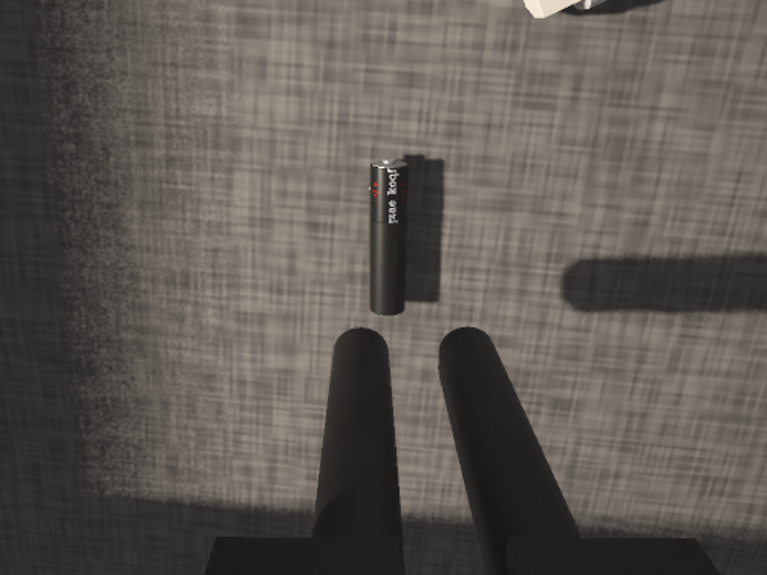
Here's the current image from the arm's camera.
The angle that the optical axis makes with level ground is 67°.
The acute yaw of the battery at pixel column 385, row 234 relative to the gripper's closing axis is 89°.
